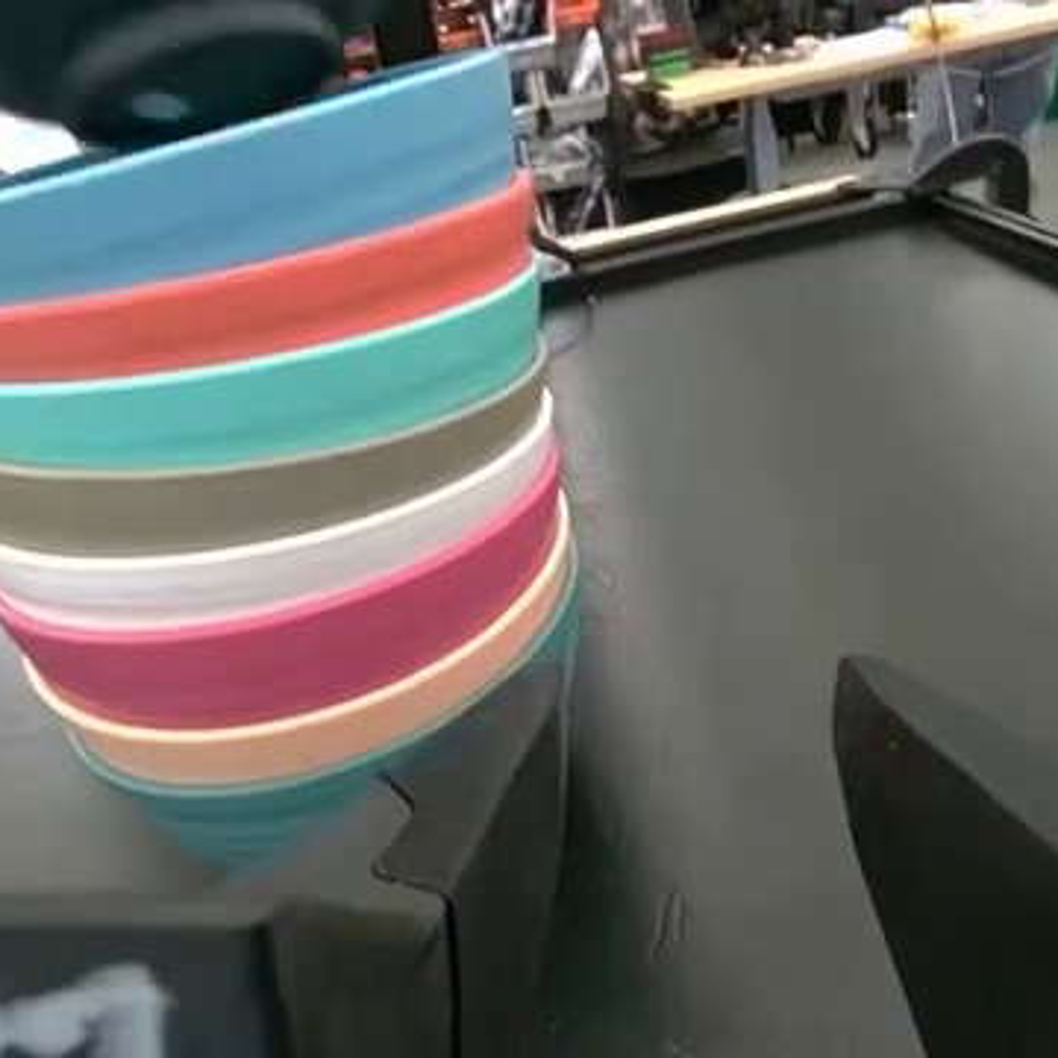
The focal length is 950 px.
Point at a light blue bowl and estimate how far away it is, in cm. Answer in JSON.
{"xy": [324, 174], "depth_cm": 16.2}
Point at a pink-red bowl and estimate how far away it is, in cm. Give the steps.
Pixel: (227, 674)
Opposite edges: (40, 672), (546, 552)
Span in the image = sqrt((546 - 40)**2 + (672 - 552)**2) = 520 px
Actual span ~ 11.7 cm
Distance from the camera = focal length * actual span / span in the image = 950 * 11.7 / 520 = 21.4 cm
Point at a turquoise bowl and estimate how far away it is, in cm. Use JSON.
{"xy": [233, 824], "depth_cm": 22.1}
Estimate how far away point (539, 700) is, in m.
0.090
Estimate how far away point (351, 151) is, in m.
0.164
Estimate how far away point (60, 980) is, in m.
0.034
